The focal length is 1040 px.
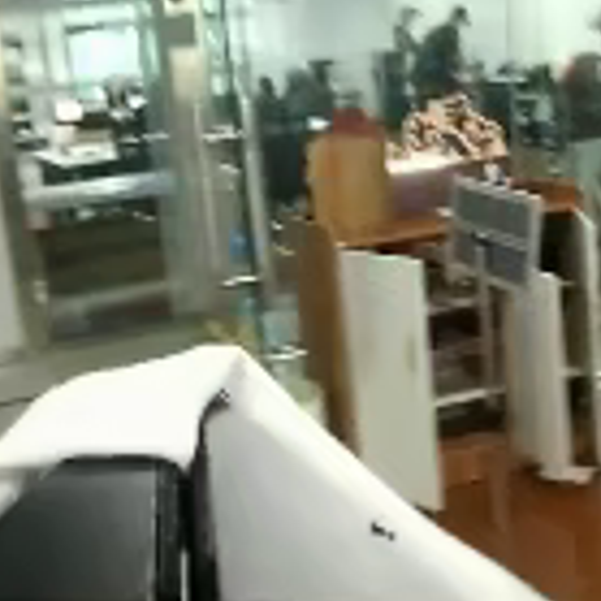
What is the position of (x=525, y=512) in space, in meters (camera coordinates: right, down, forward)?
(0.500, 0.474, 2.407)

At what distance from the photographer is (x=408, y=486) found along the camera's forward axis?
2.407 meters

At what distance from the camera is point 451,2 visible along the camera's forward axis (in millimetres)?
2746

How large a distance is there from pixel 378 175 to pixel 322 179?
0.131 metres

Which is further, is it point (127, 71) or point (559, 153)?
point (559, 153)

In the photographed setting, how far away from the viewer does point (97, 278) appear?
8.190 ft

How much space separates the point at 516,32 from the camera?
111.52 inches

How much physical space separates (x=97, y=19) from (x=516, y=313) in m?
1.207

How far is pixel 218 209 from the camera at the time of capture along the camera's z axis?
253.1 cm

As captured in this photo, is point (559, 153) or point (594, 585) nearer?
point (594, 585)

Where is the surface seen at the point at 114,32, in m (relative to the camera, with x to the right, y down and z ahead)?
(-0.440, -0.639, 2.424)

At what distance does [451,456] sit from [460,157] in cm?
73.4

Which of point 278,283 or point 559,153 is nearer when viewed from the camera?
point 278,283

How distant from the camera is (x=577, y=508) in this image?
241.7 cm

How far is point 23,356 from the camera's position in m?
2.475

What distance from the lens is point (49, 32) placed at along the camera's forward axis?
2377 millimetres

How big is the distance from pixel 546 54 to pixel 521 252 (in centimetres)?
112.0

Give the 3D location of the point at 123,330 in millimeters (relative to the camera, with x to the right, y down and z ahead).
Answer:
(-438, 76, 2553)

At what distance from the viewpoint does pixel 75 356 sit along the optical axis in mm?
2503

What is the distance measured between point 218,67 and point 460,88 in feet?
2.220

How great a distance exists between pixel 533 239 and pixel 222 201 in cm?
87.5
